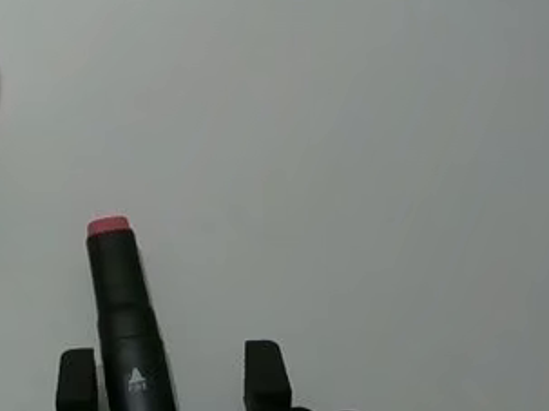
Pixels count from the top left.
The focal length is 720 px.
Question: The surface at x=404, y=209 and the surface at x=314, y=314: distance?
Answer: About 4.7 centimeters, straight-line.

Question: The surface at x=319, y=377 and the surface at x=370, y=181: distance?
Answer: About 6.7 centimeters, straight-line.

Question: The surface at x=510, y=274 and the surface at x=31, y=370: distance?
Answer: About 13.9 centimeters, straight-line.

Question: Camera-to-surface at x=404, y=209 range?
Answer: Roughly 22.9 centimeters from the viewpoint.

